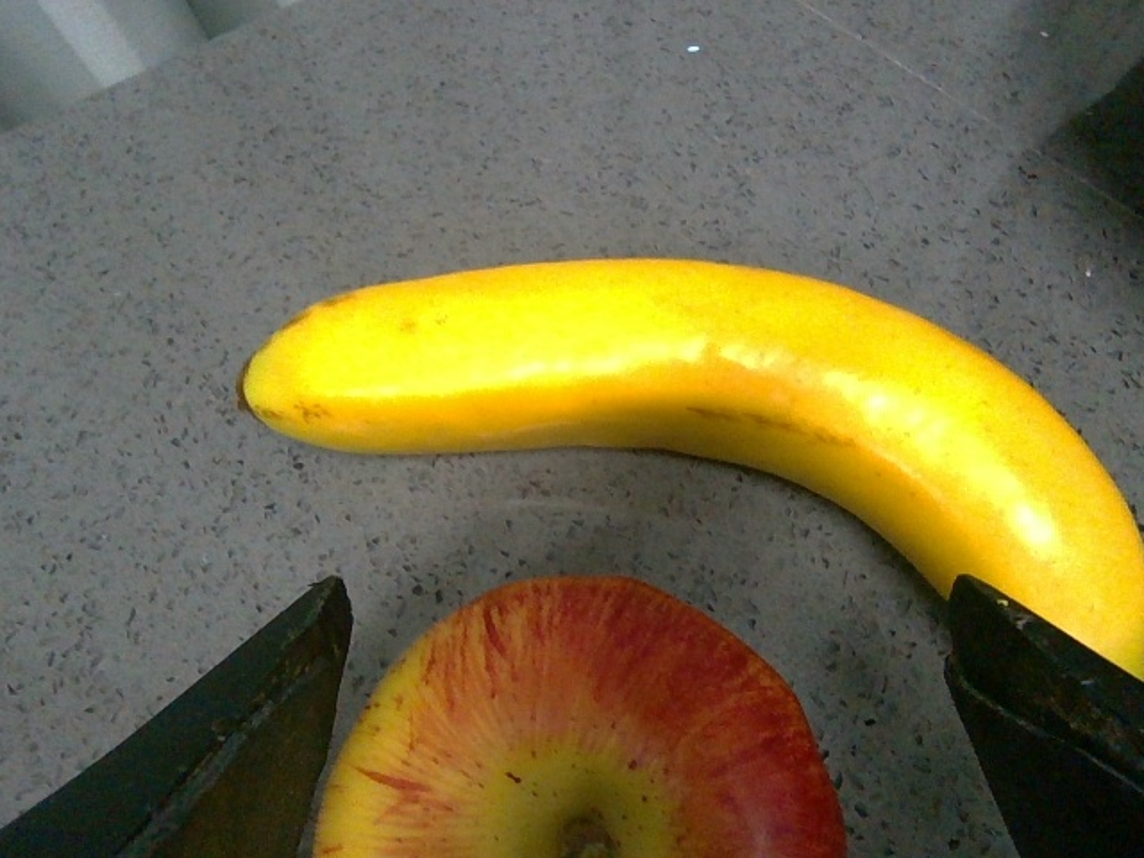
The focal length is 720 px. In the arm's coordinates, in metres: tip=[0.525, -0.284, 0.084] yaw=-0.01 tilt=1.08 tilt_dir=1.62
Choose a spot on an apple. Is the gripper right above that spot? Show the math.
Apple: at (590, 735)
Spot straight below the gripper: (633, 589)
Gap right in the image ≈ -0.005 m
Gap up in the image ≈ -0.021 m
Image right, in the arm's axes = (cos(yaw), sin(yaw)) = (cos(-0.01), sin(-0.01)) = (1.000, -0.010)
Image up, in the arm's axes = (-sin(yaw), cos(yaw)) = (0.010, 1.000)
Move = gap right × image right + gap up × image up = -0.005 × (1.000, -0.010) + (-0.021) × (0.010, 1.000) = (-0.005, -0.021) m
New position = tip + move = (0.525, -0.284) + (-0.005, -0.021) = (0.520, -0.305) m
Distance to move = √((-0.005)² + (-0.021)²) = 0.022 m
Lined up (within 0.02 m)? 0.022 ≥ 0.02, so no
